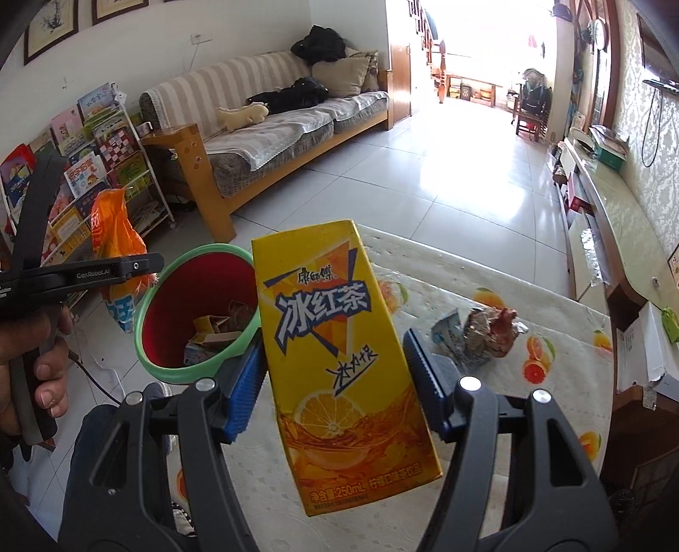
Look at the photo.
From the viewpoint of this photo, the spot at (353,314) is 10cm away.
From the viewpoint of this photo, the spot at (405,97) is 225cm away.
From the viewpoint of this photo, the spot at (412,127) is 221cm away.
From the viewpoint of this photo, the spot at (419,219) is 119cm away.
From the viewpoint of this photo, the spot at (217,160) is 98cm away.
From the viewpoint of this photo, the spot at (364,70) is 166cm away.
